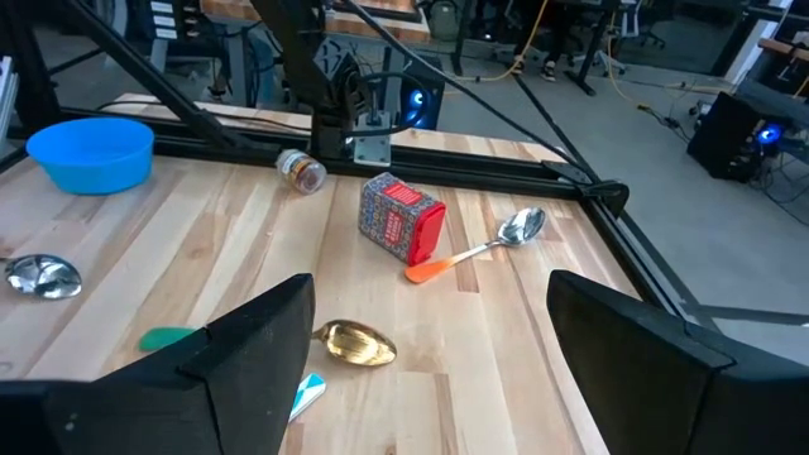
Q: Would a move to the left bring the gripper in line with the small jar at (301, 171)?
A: Yep.
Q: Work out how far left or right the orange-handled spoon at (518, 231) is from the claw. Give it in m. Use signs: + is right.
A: +0.124
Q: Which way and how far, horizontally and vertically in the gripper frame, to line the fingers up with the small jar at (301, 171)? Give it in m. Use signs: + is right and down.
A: (-0.135, +0.058)
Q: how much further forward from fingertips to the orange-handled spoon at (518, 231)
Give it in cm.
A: 35.4
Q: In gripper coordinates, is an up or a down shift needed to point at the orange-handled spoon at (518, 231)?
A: down
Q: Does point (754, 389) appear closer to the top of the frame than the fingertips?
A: Nope.
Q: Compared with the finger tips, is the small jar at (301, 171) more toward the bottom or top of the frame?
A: Top.
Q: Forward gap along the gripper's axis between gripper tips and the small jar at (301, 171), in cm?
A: 39.8
